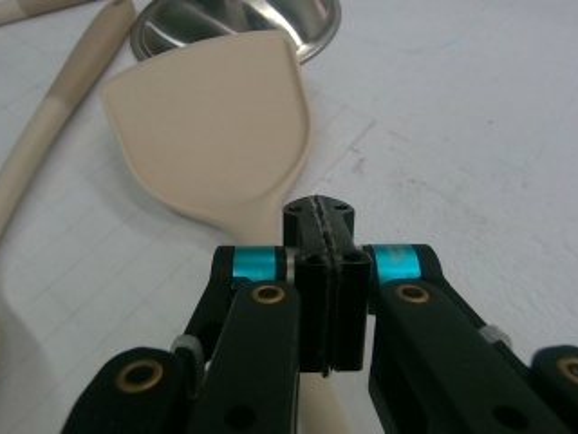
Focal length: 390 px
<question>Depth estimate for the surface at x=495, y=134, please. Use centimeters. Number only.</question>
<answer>19.9</answer>
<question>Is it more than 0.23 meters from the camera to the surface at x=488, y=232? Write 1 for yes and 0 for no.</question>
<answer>0</answer>
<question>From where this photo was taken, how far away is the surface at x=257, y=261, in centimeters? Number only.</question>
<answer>7.9</answer>
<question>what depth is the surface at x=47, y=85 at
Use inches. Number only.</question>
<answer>9.8</answer>
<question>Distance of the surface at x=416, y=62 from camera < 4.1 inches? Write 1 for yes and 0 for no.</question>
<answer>0</answer>
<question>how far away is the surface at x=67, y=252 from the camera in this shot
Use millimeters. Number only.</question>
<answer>176</answer>
